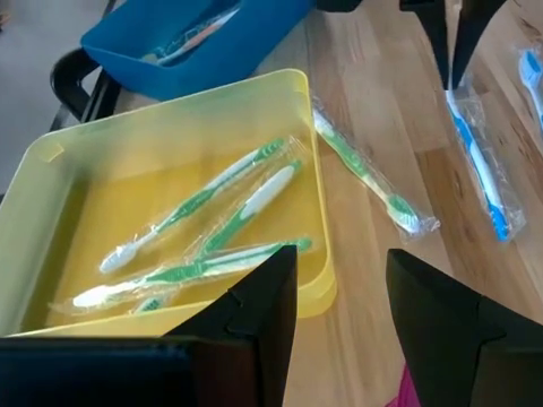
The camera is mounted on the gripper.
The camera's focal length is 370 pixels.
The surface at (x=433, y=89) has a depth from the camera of 32.1 centimeters.
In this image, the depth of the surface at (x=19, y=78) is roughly 266.9 centimeters.
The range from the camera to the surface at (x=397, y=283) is 9.1 centimeters.
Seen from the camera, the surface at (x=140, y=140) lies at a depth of 34.9 centimeters.
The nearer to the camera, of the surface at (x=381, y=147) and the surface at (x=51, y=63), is the surface at (x=381, y=147).
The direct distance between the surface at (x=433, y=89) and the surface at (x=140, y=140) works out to 27.3 centimeters.
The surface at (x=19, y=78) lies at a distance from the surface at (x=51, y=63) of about 22.9 centimeters.
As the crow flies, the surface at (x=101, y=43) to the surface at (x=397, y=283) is 48.0 centimeters.
